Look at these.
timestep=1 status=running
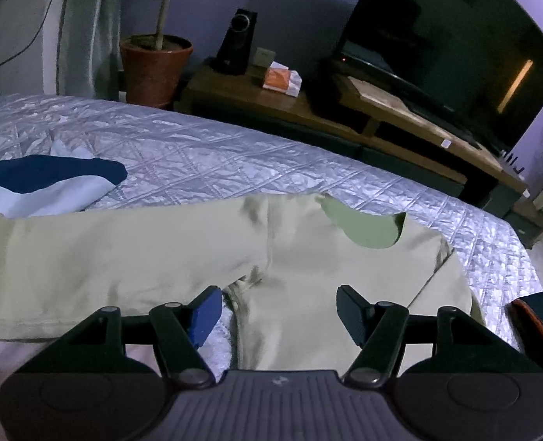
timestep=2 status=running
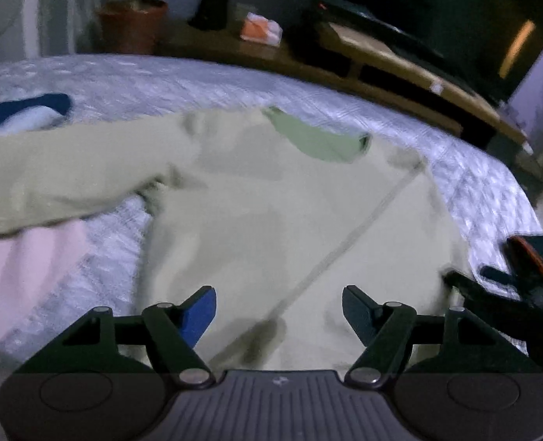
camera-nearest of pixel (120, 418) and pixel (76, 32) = Pixel (120, 418).
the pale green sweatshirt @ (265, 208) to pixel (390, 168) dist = 200 mm.
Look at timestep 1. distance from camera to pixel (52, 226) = 197 mm.
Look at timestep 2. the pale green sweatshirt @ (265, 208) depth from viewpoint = 255 mm.
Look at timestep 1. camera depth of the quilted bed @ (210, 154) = 380 mm.
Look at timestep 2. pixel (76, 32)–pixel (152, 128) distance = 900 mm.
